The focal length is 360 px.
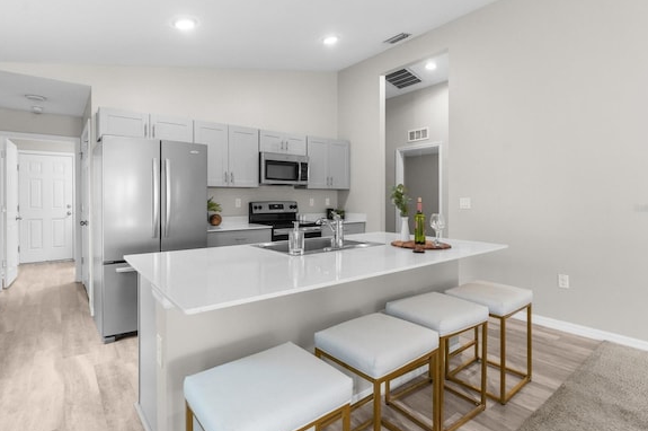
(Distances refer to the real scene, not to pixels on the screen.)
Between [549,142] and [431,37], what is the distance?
1792 millimetres

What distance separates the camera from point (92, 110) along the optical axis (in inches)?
142

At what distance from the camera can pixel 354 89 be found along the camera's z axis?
517 centimetres

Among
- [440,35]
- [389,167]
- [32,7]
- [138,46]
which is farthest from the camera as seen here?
[389,167]

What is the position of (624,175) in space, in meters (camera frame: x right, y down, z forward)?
(2.33, -0.31, 2.89)

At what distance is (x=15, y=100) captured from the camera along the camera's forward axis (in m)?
4.08

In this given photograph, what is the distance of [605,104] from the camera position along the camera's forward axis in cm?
296

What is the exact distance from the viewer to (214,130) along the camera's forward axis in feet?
13.3

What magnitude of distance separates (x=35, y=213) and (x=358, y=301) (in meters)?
7.10

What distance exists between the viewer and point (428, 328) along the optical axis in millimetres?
1705

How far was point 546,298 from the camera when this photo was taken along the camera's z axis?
3355mm

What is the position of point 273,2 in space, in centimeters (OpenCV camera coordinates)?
(-41, -172, 289)

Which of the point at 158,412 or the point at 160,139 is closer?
the point at 158,412

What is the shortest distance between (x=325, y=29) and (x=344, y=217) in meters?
2.54

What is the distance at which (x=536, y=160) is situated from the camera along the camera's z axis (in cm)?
336

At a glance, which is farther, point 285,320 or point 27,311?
point 27,311

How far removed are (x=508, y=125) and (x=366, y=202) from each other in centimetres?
203

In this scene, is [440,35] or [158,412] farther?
[440,35]

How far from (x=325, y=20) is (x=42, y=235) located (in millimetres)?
6515

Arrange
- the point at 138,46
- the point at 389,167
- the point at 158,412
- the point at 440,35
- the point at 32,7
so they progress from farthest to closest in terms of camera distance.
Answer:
the point at 389,167 > the point at 440,35 > the point at 138,46 > the point at 32,7 > the point at 158,412

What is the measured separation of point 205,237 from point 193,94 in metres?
1.84

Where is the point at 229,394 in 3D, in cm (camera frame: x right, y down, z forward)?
(-29, 54, 110)

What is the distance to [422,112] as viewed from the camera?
5712 mm
